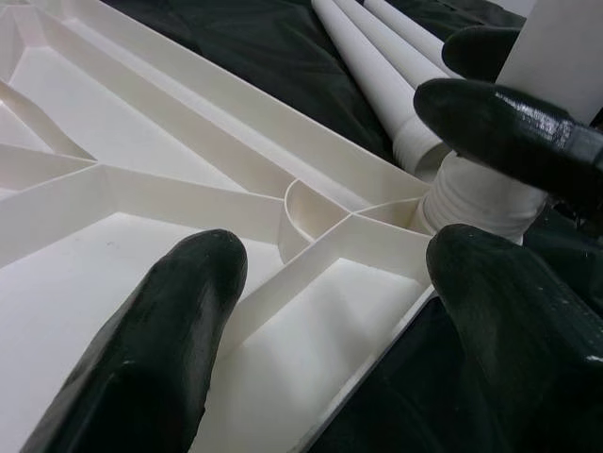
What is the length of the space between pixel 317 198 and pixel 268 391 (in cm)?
10.0

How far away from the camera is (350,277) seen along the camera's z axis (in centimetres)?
19.3

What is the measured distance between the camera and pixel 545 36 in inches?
4.53

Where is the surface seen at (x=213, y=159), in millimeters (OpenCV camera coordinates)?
(-60, -41, 244)

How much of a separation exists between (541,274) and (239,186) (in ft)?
0.609

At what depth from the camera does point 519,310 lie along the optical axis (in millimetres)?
65

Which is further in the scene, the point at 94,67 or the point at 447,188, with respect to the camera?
the point at 94,67

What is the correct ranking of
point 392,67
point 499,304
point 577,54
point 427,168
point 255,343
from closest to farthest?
point 499,304 → point 577,54 → point 255,343 → point 427,168 → point 392,67

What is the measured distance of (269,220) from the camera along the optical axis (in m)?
0.202

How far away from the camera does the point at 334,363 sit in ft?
0.526

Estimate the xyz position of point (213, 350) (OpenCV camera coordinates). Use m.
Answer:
(-0.019, 0.025, 0.079)

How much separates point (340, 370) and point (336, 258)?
0.191ft

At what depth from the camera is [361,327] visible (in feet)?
0.572

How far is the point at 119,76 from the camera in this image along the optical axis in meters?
0.283

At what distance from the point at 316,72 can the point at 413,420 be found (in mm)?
320

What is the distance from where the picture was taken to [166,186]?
19.5 centimetres

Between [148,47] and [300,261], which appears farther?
[148,47]

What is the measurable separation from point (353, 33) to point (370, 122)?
153 mm

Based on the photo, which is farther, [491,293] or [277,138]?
[277,138]

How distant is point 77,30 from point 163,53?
3.94 inches

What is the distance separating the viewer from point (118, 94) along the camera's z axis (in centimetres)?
28.7

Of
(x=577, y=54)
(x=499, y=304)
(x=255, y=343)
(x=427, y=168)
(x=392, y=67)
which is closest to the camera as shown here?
(x=499, y=304)

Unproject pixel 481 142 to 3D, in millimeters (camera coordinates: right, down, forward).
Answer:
(54, -26, 121)
